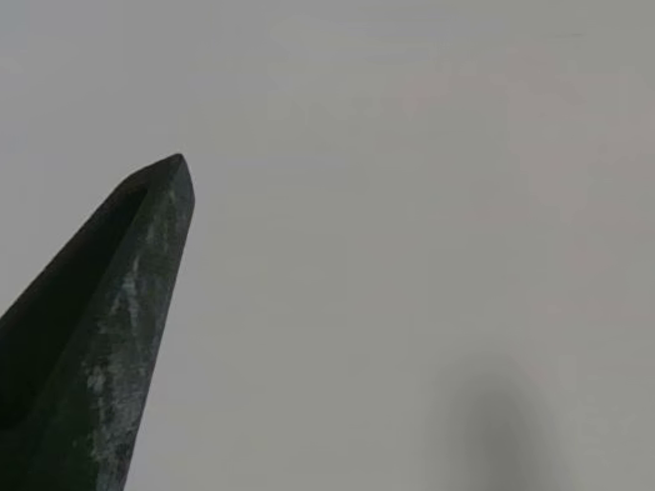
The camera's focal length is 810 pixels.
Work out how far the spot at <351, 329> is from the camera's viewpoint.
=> About 21.6 cm
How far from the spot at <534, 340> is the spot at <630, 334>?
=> About 2.5 cm
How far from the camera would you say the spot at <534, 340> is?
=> About 20.6 cm
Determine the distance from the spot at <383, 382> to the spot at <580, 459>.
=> About 5.1 cm
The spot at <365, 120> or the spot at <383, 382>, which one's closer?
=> The spot at <383, 382>
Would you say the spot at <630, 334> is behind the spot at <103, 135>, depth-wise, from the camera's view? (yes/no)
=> No
